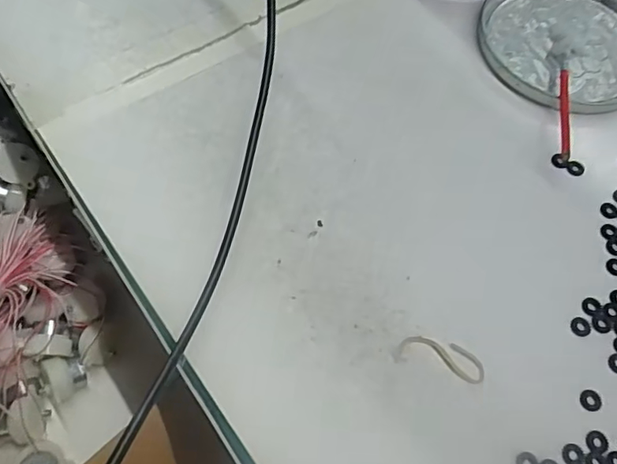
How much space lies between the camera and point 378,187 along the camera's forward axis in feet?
1.07

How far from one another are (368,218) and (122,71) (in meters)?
0.19

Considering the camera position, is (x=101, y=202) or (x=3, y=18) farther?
(x=3, y=18)

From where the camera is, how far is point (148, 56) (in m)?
0.36

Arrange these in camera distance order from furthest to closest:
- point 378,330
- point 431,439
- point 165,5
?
point 165,5 → point 378,330 → point 431,439

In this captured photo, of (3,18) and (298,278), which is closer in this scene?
(298,278)

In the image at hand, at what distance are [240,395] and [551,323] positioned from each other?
0.565 ft

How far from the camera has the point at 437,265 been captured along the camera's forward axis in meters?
0.30

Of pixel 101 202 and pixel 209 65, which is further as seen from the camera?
pixel 209 65

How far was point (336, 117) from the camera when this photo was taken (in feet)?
1.14

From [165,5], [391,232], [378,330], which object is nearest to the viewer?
[378,330]

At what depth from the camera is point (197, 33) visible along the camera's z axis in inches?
14.82

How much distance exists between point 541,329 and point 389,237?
0.10 m

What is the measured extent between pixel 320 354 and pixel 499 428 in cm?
9.6

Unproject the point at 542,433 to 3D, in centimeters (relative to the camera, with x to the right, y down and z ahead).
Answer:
(11.6, 10.0, 26.2)

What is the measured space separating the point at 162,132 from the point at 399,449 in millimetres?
232

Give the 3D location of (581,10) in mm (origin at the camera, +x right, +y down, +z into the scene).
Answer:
(209, -169, 404)

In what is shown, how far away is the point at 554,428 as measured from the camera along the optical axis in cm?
26.4

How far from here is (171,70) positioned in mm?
360

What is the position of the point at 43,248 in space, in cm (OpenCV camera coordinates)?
(-20.2, 1.2, 40.2)

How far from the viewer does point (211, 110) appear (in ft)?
1.13

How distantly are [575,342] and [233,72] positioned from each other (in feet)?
0.88

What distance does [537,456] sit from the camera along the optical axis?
257mm
